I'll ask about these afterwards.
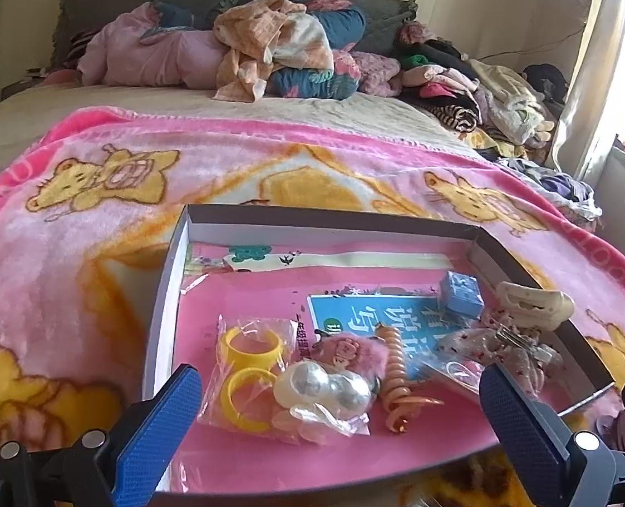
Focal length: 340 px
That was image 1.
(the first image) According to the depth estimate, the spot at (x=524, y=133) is 138 centimetres from the camera.
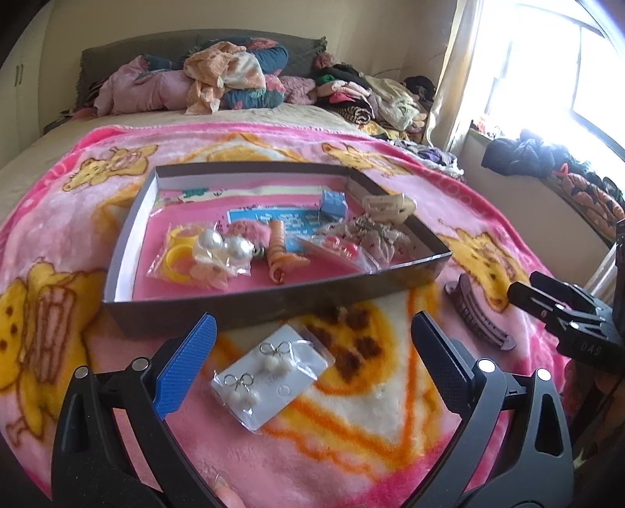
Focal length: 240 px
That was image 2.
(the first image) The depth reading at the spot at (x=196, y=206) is 27 centimetres.
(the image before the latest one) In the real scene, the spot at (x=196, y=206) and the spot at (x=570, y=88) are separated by 200 centimetres, point to point.
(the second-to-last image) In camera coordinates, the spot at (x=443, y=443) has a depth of 16 centimetres.
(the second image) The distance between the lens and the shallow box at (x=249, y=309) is 14 centimetres.
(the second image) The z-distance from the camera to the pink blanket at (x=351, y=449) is 11 centimetres.
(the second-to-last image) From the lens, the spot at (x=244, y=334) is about 20 centimetres away.
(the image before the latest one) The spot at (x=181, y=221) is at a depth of 26 centimetres.
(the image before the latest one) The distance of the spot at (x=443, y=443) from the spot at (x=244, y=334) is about 14 centimetres.
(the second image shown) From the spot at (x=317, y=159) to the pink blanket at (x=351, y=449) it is 50 centimetres.
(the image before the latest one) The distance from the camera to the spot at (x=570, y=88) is 131 centimetres.
